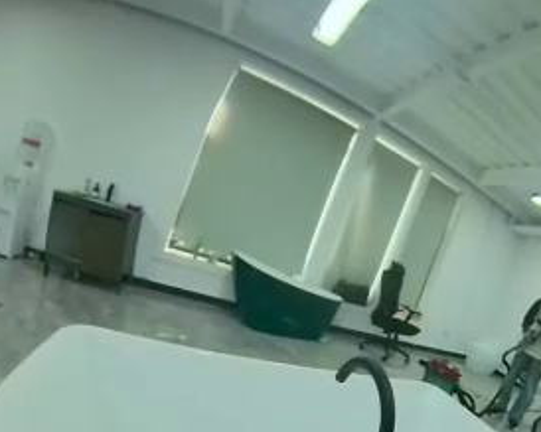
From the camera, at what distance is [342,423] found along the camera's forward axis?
0.969 meters

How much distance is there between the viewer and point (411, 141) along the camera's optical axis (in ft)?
13.121

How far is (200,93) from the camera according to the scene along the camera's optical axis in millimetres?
3712

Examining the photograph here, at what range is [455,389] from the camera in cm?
189.4

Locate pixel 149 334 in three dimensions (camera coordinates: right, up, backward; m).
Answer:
(-1.016, -0.866, -2.413)

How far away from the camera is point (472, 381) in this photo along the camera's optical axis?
9.622 ft

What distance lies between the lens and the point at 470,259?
4.057 meters

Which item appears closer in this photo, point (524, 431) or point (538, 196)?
point (524, 431)

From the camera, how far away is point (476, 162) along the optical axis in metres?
3.751

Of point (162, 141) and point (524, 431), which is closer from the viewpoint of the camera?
point (524, 431)

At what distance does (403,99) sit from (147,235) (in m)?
3.148

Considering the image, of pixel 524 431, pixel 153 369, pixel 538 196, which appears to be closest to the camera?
pixel 153 369

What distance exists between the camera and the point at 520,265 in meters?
3.845

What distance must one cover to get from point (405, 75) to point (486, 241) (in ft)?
9.992

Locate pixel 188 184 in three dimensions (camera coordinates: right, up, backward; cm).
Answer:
(-92.3, 36.5, -373.0)

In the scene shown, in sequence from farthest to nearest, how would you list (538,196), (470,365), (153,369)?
(470,365)
(538,196)
(153,369)

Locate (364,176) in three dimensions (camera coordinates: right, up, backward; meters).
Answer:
(1.185, 0.558, -3.957)

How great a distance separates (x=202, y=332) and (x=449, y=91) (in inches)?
132.18

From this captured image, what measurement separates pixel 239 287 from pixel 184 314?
0.609 m

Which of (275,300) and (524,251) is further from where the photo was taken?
(524,251)

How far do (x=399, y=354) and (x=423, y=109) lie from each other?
3210 millimetres

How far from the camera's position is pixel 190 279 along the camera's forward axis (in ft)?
11.921

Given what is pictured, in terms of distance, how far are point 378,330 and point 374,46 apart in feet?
11.495
